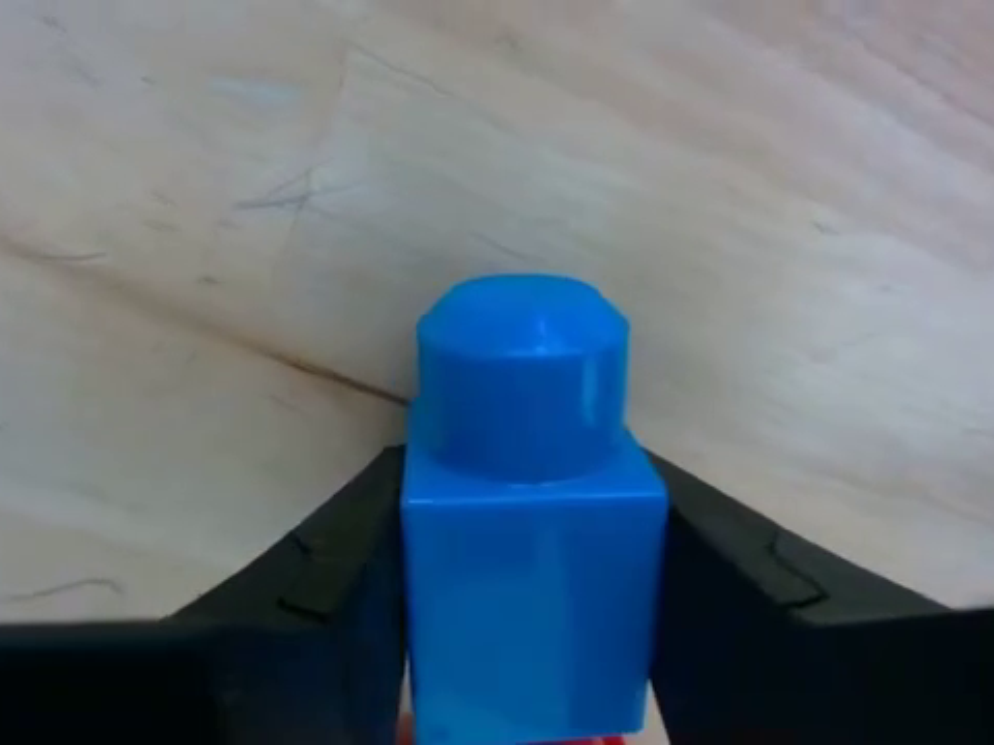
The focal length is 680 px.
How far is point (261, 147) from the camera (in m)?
0.09
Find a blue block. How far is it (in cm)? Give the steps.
Position in the image: (533, 489)
Edge pixels: (402, 510), (665, 510)
Size in the image = 665 − 402 = 263 px
True size ≈ 3.1 cm
Distance = focal length × true size ÷ size in the image = 680 × 3.1 ÷ 263 = 8.0 cm
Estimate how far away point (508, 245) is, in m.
0.10
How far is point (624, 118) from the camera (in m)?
0.09
